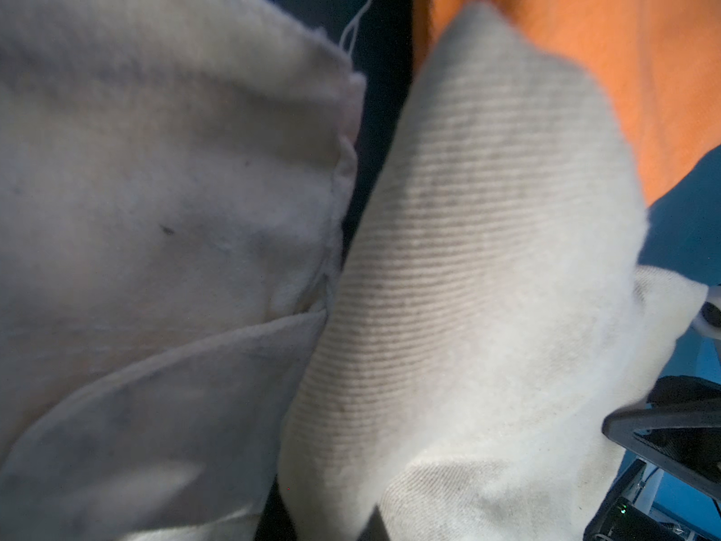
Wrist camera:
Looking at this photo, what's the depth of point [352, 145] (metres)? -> roughly 0.081 metres
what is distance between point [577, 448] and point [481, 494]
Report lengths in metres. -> roughly 0.095 metres
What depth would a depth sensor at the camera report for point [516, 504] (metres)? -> roughly 0.146 metres
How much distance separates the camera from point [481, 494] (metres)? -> roughly 0.120 metres
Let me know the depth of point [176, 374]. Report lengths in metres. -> roughly 0.073 metres
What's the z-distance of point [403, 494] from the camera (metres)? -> roughly 0.097 metres
